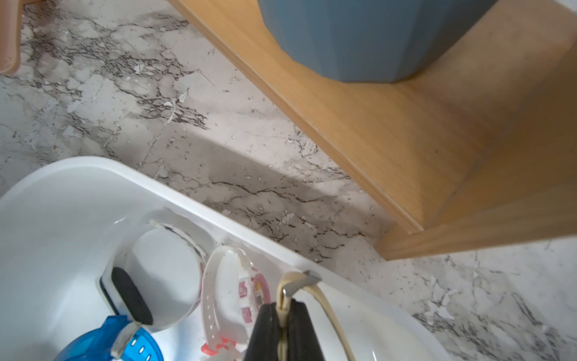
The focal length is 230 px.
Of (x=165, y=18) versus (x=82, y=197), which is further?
(x=165, y=18)

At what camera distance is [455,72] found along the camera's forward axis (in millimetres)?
122

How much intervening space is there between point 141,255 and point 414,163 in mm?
181

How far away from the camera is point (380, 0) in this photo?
7.2 cm

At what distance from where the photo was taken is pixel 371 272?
6.50 inches

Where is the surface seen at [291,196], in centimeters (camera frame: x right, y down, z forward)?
(0.2, 1.2, 17.9)

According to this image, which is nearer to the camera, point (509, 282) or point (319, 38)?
point (319, 38)

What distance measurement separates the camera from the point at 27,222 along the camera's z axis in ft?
0.384

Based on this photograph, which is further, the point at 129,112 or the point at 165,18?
the point at 165,18

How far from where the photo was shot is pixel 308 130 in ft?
0.388

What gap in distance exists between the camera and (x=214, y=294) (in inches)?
5.93

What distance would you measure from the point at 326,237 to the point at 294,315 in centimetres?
9.3

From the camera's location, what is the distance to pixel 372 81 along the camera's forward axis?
0.378ft

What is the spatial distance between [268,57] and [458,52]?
99 millimetres

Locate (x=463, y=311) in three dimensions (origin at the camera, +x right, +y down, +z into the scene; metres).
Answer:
(0.118, 0.083, 0.160)

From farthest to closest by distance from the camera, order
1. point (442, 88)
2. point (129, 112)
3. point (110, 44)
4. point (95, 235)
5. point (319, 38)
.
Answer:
point (110, 44), point (129, 112), point (95, 235), point (442, 88), point (319, 38)

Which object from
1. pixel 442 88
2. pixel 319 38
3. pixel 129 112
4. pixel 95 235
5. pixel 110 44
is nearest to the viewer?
pixel 319 38

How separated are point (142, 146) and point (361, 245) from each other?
7.56 inches

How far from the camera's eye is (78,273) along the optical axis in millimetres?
158

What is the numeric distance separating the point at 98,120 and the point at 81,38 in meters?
0.092

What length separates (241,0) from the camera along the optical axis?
0.438ft

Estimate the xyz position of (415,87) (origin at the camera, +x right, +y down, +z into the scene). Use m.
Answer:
(0.063, -0.043, 0.119)

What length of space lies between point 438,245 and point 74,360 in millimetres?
178
